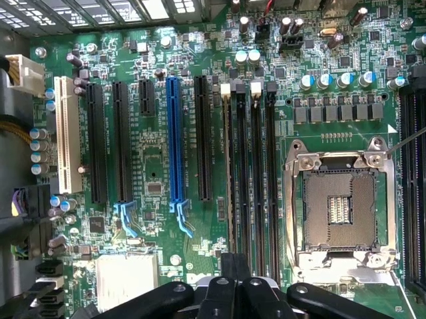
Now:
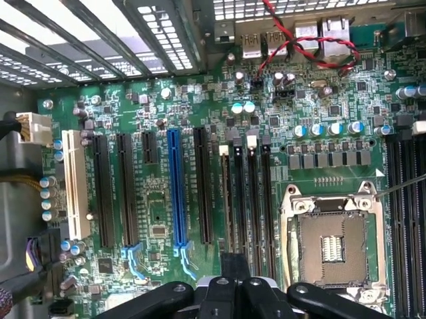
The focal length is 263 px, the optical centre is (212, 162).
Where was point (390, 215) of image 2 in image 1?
[402, 175]
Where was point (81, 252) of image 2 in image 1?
[72, 209]
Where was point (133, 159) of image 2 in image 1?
[129, 112]
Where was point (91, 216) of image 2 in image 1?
[83, 170]
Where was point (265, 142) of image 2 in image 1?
[271, 89]
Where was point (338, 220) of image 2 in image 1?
[346, 178]
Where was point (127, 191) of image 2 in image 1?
[122, 142]
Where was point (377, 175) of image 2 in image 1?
[389, 131]
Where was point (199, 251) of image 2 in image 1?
[196, 211]
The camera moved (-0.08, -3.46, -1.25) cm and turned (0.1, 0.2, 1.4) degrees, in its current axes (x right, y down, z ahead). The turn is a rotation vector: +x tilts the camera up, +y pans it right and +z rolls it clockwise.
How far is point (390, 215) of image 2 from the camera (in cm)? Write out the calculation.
Match in image 1: (402, 175)
Lens distortion: small
Corrected for the turn = (402, 175) rotated by (-0.1, -0.2, -1.4) degrees = (401, 171)
Shift in y = 171 - 215 = -44 px
Pixels from centre = 171 - 162 = 9 px
Depth = (focal length * move down - pixels from centre * move ahead) / shift = (263 * (-3.46) - 9 * (-1.25)) / (-44) = (-909.98 - (-11.25)) / (-44) = -898.73 / (-44) = 20.4 cm
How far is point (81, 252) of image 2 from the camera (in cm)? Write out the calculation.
Match in image 1: (72, 209)
Lens distortion: small
Corrected for the turn = (72, 209) rotated by (-0.1, -0.2, -1.4) degrees = (72, 213)
Shift in y = 213 - 252 = -39 px
Pixels from centre = 213 - 162 = 51 px
Depth = (focal length * move down - pixels from centre * move ahead) / shift = (263 * (-3.46) - 51 * (-1.25)) / (-39) = (-909.98 - (-63.75)) / (-39) = -846.23 / (-39) = 21.7 cm
